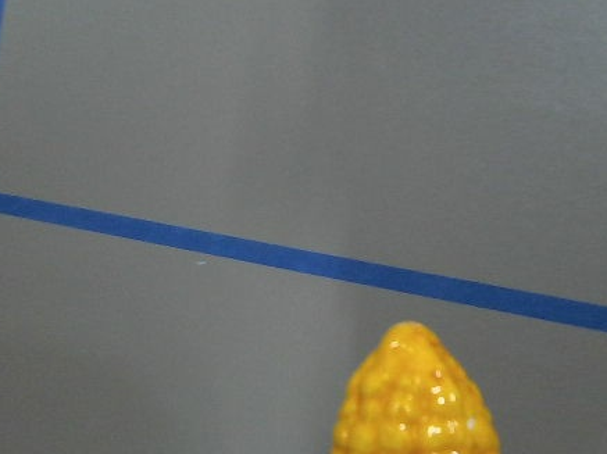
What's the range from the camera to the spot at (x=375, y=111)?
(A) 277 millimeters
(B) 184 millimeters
A
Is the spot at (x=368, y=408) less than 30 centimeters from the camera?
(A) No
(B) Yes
B
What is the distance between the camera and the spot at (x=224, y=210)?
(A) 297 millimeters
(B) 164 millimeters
A
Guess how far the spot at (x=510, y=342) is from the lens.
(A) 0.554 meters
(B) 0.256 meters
B
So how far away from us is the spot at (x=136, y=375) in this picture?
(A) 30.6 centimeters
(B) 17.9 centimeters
A
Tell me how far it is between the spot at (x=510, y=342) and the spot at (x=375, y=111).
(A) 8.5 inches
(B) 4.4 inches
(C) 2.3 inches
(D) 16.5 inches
B
